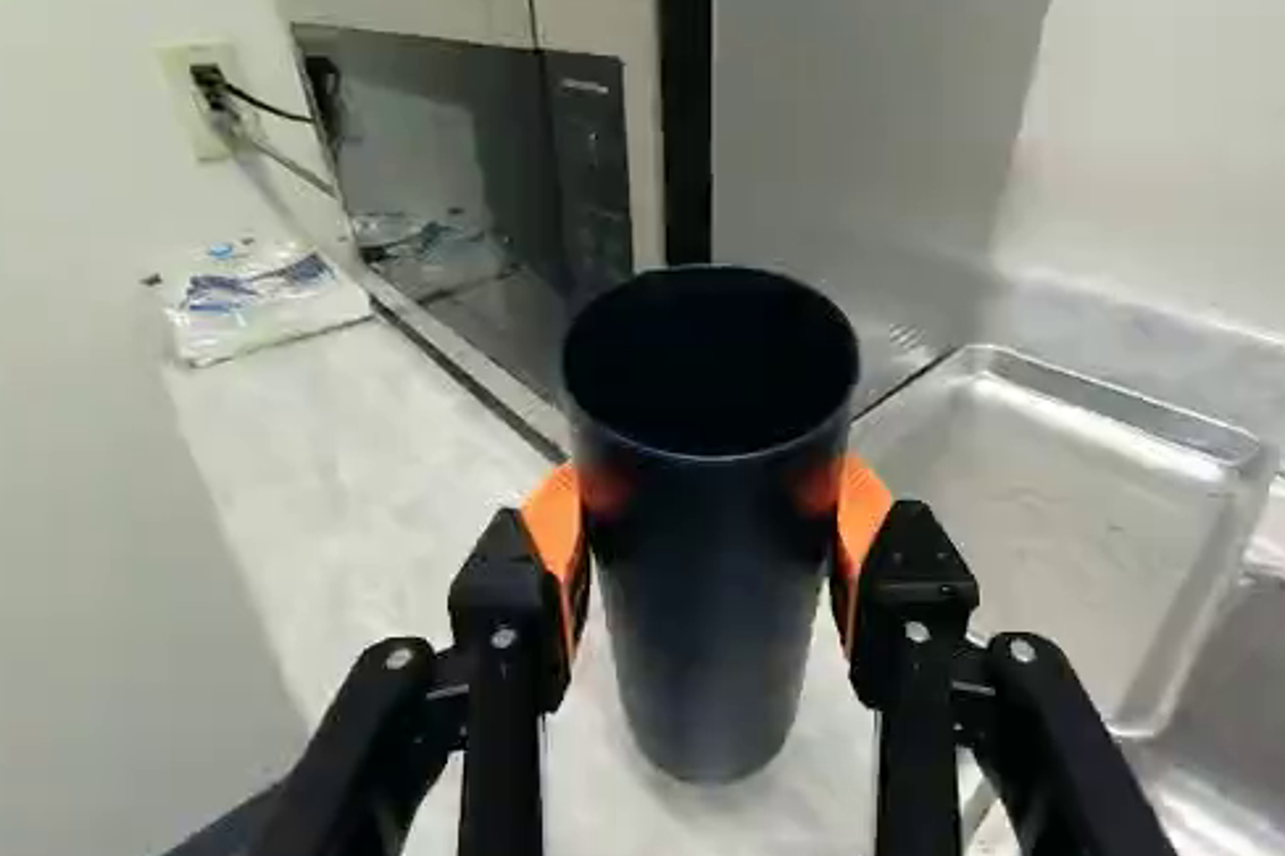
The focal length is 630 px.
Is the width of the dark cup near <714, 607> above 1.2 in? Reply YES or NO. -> YES
